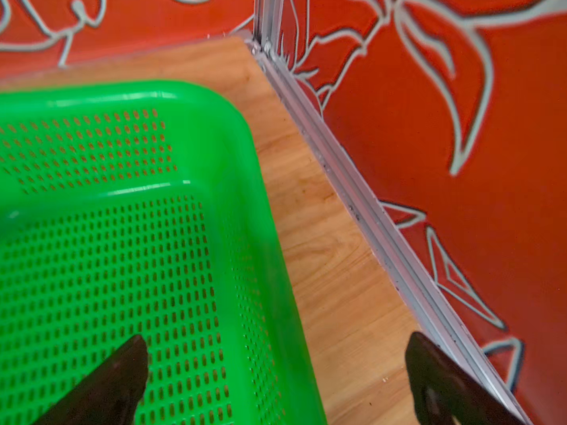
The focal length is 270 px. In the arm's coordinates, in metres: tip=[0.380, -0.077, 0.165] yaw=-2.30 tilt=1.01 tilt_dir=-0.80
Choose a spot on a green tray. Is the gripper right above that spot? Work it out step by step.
Green tray: pixel (90, 99)
Going straight down, the gripper lands at: (265, 356)
Error right in the image ≈ -0.146 m
Error up in the image ≈ 0.163 m
Image right, in the arm's axes = (cos(yaw), sin(yaw)) = (cos(-2.30), sin(-2.30)) = (-0.666, -0.746)
Image up, in the arm's axes = (-sin(yaw), cos(yaw)) = (0.746, -0.666)
Move = error right × image right + error up × image up = -0.146 × (-0.666, -0.746) + 0.163 × (0.746, -0.666) = (0.219, 0.000) m
Goal = tip + move = (0.380, -0.077) + (0.219, 0.000) = (0.599, -0.077) m
Length of the move = √(0.219² + 0.000²) = 0.219 m
Lined up (within 0.02 m)? 0.219 ≥ 0.02, so no
